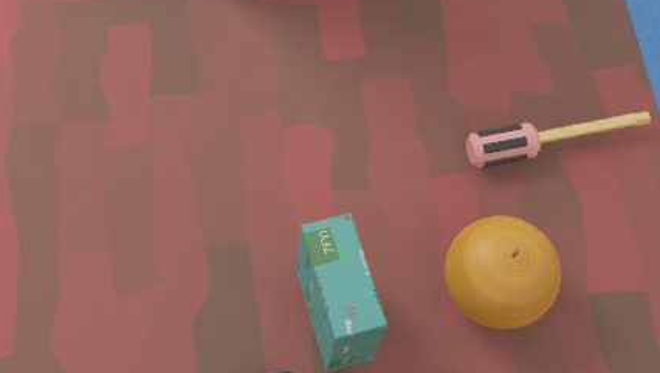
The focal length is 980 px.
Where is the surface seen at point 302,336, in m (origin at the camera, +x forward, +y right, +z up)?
(0.620, -0.017, -0.093)

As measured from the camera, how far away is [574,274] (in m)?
0.647

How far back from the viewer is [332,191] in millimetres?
658

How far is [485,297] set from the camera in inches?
22.98

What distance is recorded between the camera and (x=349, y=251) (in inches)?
21.78

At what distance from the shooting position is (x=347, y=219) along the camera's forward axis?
56.0 centimetres

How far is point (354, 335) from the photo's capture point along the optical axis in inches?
21.16

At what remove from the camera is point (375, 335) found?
0.553 meters

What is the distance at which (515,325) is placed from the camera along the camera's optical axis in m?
0.597

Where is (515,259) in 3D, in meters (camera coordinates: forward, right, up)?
(0.582, 0.105, -0.041)

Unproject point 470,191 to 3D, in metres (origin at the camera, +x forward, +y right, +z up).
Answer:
(0.665, 0.092, -0.003)

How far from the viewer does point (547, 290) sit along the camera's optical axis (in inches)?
23.13
